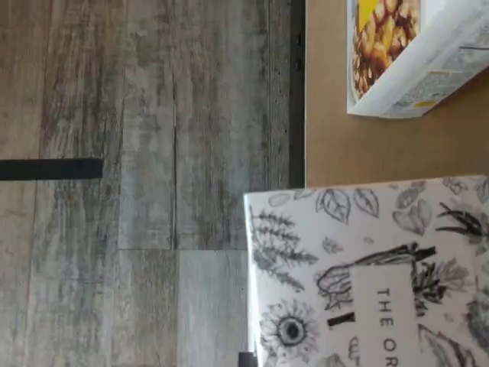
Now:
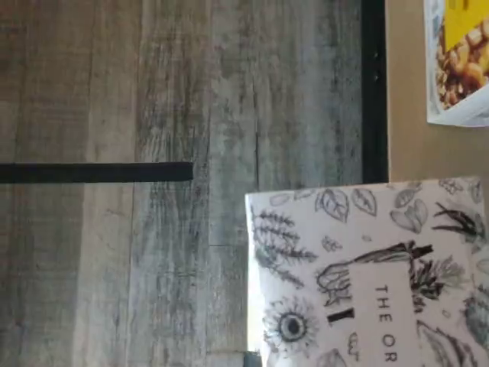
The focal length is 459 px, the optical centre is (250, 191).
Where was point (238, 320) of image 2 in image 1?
[148, 332]
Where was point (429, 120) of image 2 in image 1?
[348, 111]
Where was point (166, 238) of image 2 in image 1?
[70, 241]
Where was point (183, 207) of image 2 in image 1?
[91, 208]
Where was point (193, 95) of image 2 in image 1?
[106, 85]
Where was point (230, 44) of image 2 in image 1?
[148, 31]
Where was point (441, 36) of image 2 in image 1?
[356, 15]
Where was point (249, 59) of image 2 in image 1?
[169, 47]
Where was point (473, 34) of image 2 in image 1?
[378, 9]
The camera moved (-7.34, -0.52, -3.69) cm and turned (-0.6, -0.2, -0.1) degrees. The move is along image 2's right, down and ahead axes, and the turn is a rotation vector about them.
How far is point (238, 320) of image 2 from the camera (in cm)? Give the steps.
Same point in image 1: (148, 332)
Lens distortion: small
With the camera's turn undone = (148, 332) rotated by (0.6, 0.2, 0.1) degrees = (150, 326)
Disparity in x = 150 − 238 = -88 px
Pixels from centre = 150 − 250 = -100 px
Depth = (focal length × move right − pixels from centre × move ahead) ÷ disparity = (459 × (-7.34) − (-100) × (-3.69)) ÷ (-88) = (-3369.06 − 369) ÷ (-88) = -3738.06 ÷ (-88) = 42.5 cm
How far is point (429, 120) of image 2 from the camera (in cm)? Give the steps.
Same point in image 1: (348, 111)
Lens distortion: small
With the camera's turn undone = (348, 111) rotated by (0.6, 0.2, 0.1) degrees = (350, 106)
Disparity in x = 350 − 429 = -79 px
Pixels from centre = 350 − 250 = 100 px
Depth = (focal length × move right − pixels from centre × move ahead) ÷ disparity = (459 × (-7.34) − 100 × (-3.69)) ÷ (-79) = (-3369.06 − (-369)) ÷ (-79) = -3000.06 ÷ (-79) = 38.0 cm
